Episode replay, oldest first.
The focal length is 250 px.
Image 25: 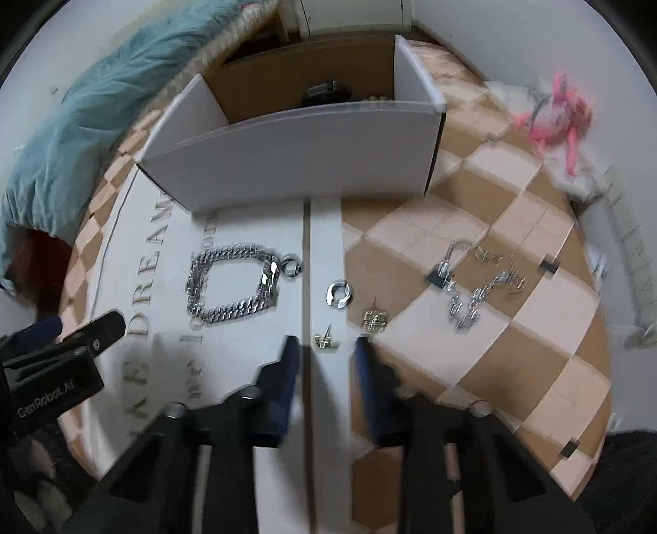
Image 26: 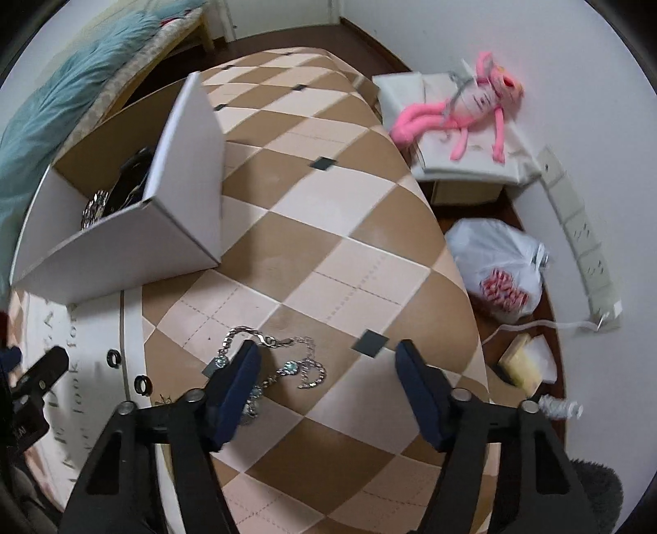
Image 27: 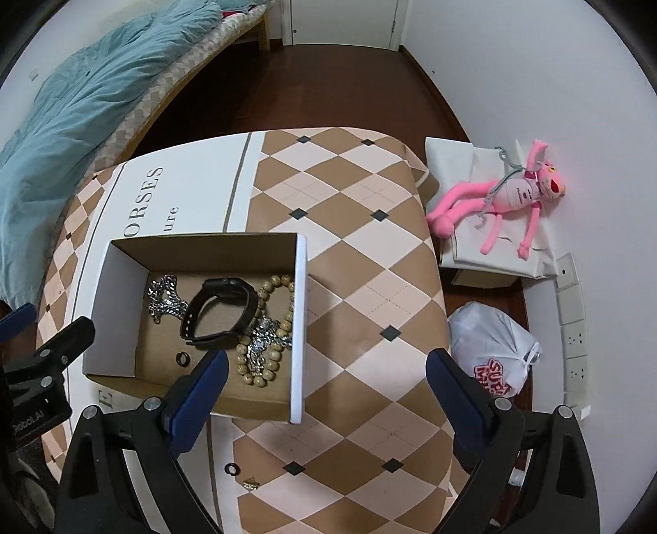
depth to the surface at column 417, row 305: 8.6 inches
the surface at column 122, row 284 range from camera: 7.0 inches
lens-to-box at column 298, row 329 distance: 5.5 inches
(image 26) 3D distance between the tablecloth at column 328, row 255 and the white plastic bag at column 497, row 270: 17.5 inches
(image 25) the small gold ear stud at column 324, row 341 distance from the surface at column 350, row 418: 1.7 inches
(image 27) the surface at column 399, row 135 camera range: 37.0 inches
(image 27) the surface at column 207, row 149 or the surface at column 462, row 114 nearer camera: the surface at column 207, row 149
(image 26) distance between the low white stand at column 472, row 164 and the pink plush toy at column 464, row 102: 7.1 inches
